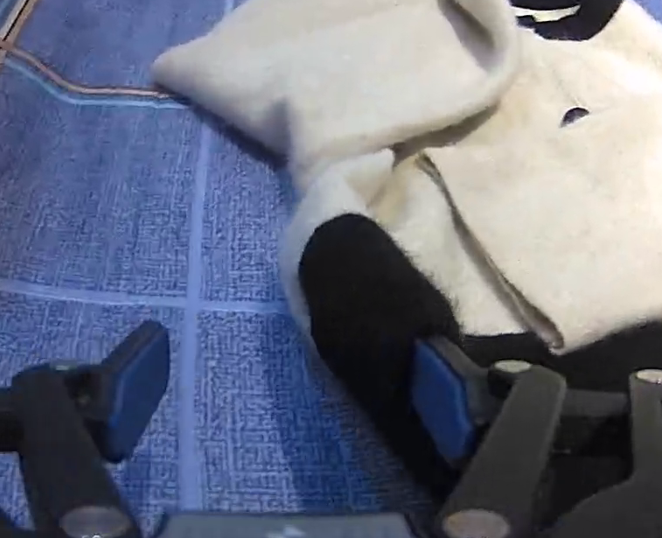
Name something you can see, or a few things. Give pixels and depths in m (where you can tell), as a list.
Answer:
- blue checked bedspread (67,175): 0.350 m
- black cuff (365,289)
- cream sweater (584,175): 0.374 m

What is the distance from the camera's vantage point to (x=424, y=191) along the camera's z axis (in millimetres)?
351

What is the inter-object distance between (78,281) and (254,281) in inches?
3.40

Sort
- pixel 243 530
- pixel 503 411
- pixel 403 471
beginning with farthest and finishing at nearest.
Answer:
pixel 403 471 → pixel 503 411 → pixel 243 530

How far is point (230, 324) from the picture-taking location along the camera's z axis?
297mm

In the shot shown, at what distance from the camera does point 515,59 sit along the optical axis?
1.346ft

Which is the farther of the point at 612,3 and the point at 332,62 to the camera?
the point at 612,3

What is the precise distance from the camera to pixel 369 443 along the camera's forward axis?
26.5 cm

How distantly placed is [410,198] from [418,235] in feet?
0.08

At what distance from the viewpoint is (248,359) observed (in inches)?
11.28

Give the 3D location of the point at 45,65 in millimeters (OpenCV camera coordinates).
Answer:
(-192, -133, 392)

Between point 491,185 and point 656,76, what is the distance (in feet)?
0.77

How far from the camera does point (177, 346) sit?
0.29m

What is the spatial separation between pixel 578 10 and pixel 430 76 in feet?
0.71

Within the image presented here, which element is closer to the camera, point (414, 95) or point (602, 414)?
point (602, 414)

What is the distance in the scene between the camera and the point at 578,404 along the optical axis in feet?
0.31

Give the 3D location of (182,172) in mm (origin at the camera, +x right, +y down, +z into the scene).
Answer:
(-85, -54, 364)

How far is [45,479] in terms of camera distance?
6.9cm
